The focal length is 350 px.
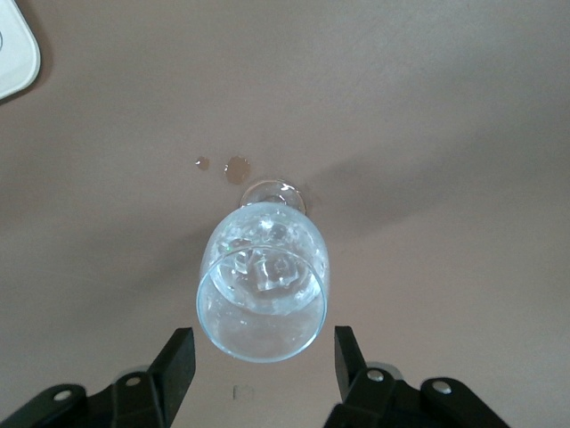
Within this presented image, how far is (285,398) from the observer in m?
0.41

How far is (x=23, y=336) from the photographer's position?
0.39 meters

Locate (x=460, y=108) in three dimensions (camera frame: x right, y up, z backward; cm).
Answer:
(16.7, 10.4, -33.1)

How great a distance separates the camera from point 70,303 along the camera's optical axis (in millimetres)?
383

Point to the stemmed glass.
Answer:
[264,284]

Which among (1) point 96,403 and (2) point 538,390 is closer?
(1) point 96,403

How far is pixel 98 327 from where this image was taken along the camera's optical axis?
0.39 metres

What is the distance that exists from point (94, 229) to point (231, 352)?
26.4 cm

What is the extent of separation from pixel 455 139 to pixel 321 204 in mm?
146

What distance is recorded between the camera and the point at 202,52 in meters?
0.32

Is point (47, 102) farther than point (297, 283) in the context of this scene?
Yes

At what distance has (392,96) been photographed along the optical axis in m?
0.33

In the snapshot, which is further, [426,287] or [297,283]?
[426,287]

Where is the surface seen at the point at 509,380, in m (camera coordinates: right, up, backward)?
(0.267, -0.197, -0.408)

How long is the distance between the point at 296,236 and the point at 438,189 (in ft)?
0.70

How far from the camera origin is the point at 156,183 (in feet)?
1.15

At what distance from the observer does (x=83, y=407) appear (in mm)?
103

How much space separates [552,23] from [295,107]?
24.6 cm
